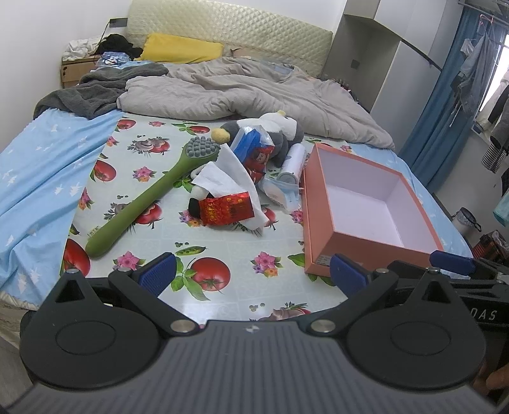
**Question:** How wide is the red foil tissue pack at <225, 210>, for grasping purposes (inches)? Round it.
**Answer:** about 2 in

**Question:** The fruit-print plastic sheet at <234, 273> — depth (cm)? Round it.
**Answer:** about 41 cm

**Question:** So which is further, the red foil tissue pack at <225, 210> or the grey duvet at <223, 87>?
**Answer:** the grey duvet

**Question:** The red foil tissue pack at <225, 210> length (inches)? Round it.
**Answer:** about 4 in

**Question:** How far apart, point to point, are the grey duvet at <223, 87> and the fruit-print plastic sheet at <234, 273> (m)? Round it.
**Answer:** about 0.77 m

